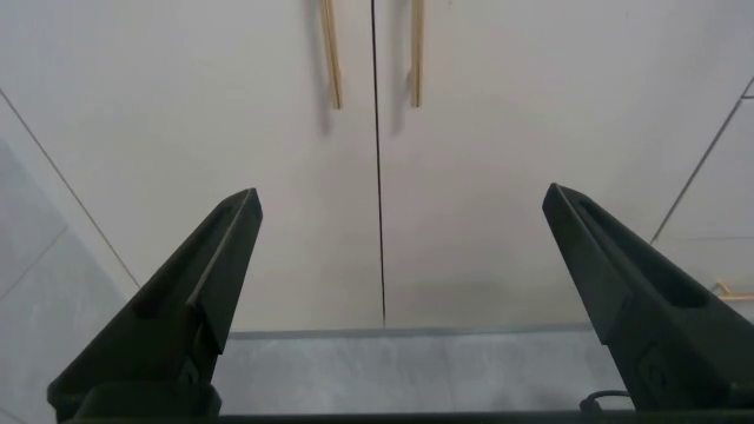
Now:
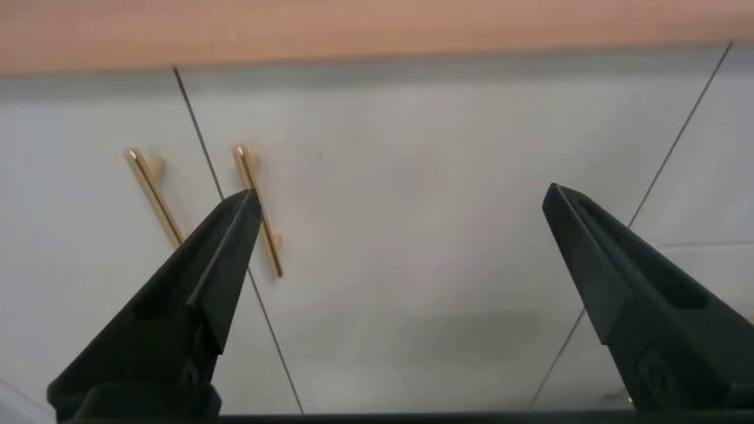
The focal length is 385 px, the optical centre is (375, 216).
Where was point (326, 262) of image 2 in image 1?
[453, 105]
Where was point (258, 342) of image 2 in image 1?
[361, 214]
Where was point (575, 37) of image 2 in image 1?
out of view
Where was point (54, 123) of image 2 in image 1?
out of view
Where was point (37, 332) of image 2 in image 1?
[158, 188]
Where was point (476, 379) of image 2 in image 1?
[554, 282]
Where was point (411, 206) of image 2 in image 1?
[548, 36]
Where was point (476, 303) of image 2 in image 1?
[579, 172]
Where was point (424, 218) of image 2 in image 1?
[557, 52]
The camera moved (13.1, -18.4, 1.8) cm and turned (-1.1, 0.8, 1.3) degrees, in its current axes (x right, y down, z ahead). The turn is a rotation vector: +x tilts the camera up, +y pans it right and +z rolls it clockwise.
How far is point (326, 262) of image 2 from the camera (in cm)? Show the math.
Same point in image 1: (453, 105)
Lens distortion: small
Without the rotation = (453, 105) rotated by (1.1, -0.8, -1.3) degrees = (445, 96)
Shift in y = 96 - 262 = -166 px
Pixels from centre = 96 - 216 = -120 px
Depth = (focal length · move down - pixels from centre · move ahead) / shift = (385 · (-18.4) - (-120) · 1.8) / (-166) = (-7084 - (-216)) / (-166) = -6868 / (-166) = 41.4 cm
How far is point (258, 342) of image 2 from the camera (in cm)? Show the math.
Same point in image 1: (361, 214)
Lens distortion: small
Without the rotation = (361, 214) rotated by (1.1, -0.8, -1.3) degrees = (355, 207)
Shift in y = 207 - 342 = -135 px
Pixels from centre = 207 - 216 = -9 px
Depth = (focal length · move down - pixels from centre · move ahead) / shift = (385 · (-18.4) - (-9) · 1.8) / (-135) = (-7084 - (-16.2)) / (-135) = -7067.8 / (-135) = 52.4 cm
